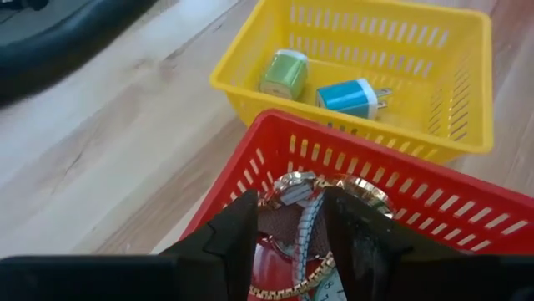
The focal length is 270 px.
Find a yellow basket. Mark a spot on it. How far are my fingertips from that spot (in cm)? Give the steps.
Where the fingertips would meet: at (293, 200), depth: about 11.0 cm
Yellow basket: at (250, 63), depth: about 19.8 cm
Ahead = object depth - fingertip depth = 19.8 - 11.0 = 8.8 cm
Right of the fingertips: about -2.3 cm
Down from the fingertips: about -8.5 cm
Distance = sqrt(ahead^2 + right^2 + down^2) = sqrt(8.8^2 + (-2.3)^2 + (-8.5)^2) = 12.4 cm
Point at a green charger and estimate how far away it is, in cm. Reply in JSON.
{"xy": [284, 72], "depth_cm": 19.7}
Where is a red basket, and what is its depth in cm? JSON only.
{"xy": [467, 219], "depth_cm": 13.1}
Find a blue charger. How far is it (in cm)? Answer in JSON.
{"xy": [350, 97], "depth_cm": 18.0}
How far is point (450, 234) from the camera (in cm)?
14.5
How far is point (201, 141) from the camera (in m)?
0.21
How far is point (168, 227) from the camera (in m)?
0.18
